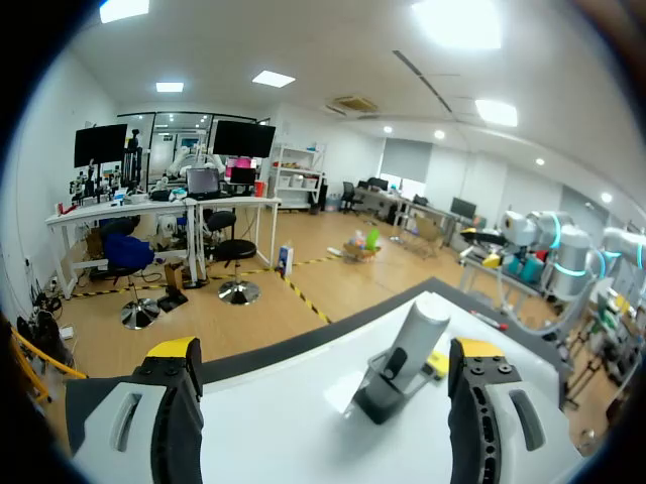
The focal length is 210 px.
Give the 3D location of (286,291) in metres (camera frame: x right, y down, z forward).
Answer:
(-0.383, 0.384, 1.891)

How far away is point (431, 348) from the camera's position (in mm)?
201

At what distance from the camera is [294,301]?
1771mm

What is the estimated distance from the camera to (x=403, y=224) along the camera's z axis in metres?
4.734

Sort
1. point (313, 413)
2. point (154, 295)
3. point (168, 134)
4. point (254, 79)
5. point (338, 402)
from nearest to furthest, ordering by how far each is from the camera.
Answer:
point (313, 413), point (338, 402), point (154, 295), point (254, 79), point (168, 134)

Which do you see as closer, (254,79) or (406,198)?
(254,79)

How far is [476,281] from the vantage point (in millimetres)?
2689

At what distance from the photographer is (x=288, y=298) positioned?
70.87 inches

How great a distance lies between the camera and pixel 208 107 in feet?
12.456

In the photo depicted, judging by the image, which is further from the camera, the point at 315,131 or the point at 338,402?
the point at 315,131

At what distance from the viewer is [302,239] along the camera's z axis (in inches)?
128.12

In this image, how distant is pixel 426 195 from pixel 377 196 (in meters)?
1.316

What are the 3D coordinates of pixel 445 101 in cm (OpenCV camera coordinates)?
(177.1, -224.8, 228.8)

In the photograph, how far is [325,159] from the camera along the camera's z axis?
5.035 meters

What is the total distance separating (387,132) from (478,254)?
479.4cm

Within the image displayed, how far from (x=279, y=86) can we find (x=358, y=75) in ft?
5.025

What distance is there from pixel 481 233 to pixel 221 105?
5.860 meters

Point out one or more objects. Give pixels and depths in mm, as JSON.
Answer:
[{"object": "probe", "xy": [413, 339], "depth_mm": 204}]
